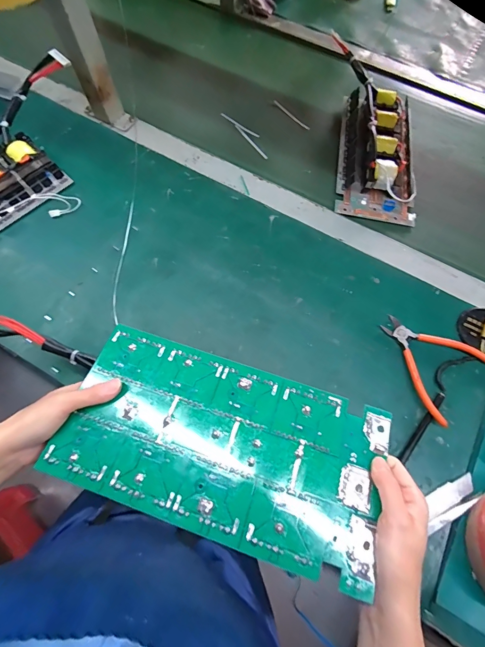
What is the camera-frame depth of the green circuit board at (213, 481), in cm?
30.5
